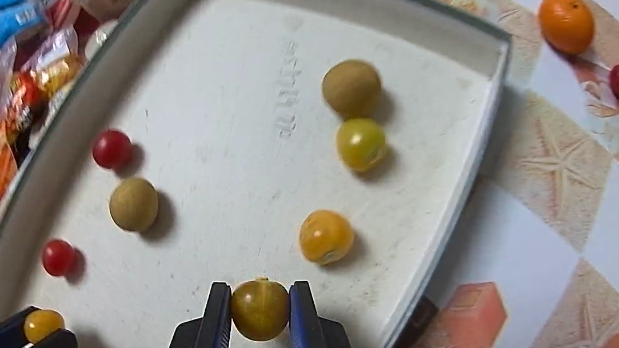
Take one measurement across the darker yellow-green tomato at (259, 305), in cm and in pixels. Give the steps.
Actual size ≈ 2.3 cm
Endpoints: (259, 277), (259, 342)
Apparent size = 342 - 277 = 65 px
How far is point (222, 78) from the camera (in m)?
0.189
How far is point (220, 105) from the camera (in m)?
0.184
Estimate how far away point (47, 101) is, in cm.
43.1
